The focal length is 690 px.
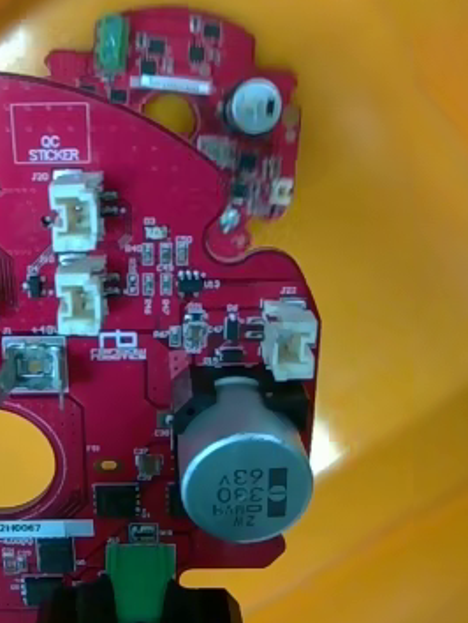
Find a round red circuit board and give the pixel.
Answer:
(18,319)

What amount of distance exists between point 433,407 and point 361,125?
0.122 m

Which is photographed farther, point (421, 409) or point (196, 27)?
point (421, 409)

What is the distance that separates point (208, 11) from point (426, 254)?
121 mm

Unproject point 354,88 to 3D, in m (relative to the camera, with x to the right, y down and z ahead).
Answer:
(0.042, -0.078, 0.245)

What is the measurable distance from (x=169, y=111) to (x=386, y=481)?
7.17 inches

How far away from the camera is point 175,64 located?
22.9 cm

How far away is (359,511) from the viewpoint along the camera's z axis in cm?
31.4

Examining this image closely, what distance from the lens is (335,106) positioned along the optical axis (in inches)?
9.70

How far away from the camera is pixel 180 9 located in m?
0.225

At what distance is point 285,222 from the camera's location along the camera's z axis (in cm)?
25.9

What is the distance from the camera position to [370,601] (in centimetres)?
29.8

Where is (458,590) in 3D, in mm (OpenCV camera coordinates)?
(85, 107, 281)

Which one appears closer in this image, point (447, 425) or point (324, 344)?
point (324, 344)

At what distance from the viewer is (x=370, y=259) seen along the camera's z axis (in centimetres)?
27.0

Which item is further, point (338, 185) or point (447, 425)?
point (447, 425)

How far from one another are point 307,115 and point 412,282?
0.255 ft

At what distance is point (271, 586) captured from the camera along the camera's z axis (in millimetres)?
323
